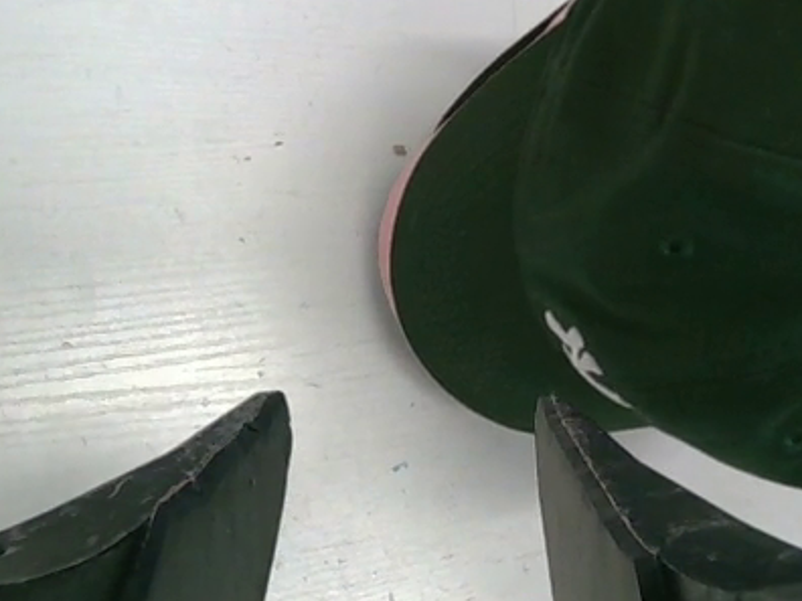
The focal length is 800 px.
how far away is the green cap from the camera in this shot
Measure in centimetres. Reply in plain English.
17.3 centimeters or so.
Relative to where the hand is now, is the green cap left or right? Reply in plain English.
Right, judging by the image.
